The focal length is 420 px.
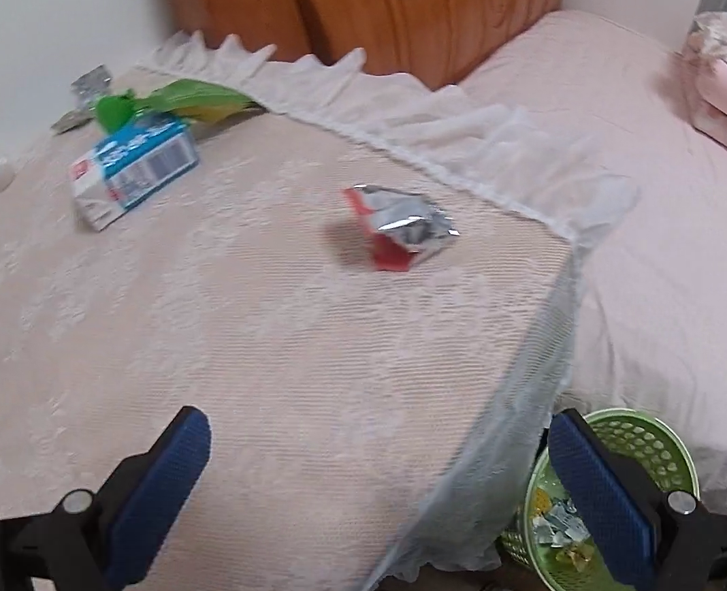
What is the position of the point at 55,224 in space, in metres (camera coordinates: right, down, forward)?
(-0.284, -0.066, 0.307)

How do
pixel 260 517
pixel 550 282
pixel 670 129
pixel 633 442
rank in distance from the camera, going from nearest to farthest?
pixel 260 517
pixel 550 282
pixel 633 442
pixel 670 129

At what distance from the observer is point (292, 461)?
19.1 centimetres

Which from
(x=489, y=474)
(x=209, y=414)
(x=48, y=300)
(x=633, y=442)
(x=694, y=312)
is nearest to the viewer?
(x=209, y=414)

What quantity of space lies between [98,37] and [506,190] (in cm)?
53.7

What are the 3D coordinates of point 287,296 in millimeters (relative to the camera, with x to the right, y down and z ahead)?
(-44, 1, 241)

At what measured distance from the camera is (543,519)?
584mm

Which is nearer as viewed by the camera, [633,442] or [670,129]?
[633,442]

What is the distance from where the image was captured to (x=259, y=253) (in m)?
0.261

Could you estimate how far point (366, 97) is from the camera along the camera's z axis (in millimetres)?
338

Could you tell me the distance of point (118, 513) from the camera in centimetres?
6.3

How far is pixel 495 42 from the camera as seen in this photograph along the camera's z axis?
3.076 ft

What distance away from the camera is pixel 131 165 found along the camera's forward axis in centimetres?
27.8

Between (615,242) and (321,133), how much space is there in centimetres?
55.8

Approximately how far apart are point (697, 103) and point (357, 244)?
1203 mm

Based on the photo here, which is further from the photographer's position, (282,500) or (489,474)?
(489,474)

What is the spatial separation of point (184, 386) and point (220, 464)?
51 mm

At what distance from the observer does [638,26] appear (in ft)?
3.722

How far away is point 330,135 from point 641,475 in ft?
1.019

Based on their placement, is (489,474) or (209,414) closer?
(209,414)

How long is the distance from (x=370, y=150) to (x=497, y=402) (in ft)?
0.659

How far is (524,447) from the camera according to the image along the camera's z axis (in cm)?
40.6

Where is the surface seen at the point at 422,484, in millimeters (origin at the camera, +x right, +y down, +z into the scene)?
(27, 88, 180)
